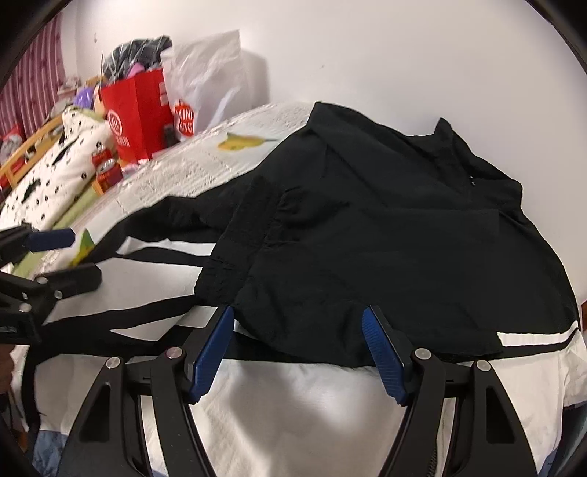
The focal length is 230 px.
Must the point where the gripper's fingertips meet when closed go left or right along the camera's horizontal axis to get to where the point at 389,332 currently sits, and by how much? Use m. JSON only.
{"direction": "right", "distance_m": 0.037}

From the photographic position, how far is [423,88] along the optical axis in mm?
259

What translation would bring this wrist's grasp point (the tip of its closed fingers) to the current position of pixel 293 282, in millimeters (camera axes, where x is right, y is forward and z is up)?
(-4, 8, 15)

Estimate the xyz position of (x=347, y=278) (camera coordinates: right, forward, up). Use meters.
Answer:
(0.032, 0.145, -0.020)

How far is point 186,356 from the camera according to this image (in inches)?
2.73

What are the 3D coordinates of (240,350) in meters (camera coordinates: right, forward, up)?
(-0.033, 0.119, -0.059)

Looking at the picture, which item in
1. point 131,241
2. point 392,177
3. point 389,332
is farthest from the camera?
point 392,177

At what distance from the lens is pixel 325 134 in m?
0.26

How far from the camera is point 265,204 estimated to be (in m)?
0.16

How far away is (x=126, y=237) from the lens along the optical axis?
0.14 m

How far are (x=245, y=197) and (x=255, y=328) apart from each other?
0.09m

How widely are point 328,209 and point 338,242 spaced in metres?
0.03

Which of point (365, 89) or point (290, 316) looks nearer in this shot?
point (290, 316)

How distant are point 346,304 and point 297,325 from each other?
0.103 feet

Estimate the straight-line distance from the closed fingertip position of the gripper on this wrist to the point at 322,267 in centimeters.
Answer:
3.3

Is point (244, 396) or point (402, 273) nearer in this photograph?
point (244, 396)

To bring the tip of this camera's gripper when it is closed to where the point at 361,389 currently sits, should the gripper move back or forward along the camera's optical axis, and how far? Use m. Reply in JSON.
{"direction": "back", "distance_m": 0.025}

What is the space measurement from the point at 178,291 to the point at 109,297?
1.98 inches

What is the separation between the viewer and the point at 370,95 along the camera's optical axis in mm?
319

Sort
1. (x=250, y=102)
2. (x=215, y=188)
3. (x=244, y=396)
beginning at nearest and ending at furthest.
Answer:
(x=244, y=396) < (x=215, y=188) < (x=250, y=102)

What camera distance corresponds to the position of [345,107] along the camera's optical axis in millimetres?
291

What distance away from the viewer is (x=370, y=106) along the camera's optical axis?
0.33 meters

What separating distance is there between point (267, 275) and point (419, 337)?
4.10 inches

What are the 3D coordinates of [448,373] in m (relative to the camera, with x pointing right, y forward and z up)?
(0.057, 0.062, -0.048)

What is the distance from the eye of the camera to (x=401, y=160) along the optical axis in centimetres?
25.0

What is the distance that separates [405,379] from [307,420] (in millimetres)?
65

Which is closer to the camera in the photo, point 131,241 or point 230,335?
point 230,335
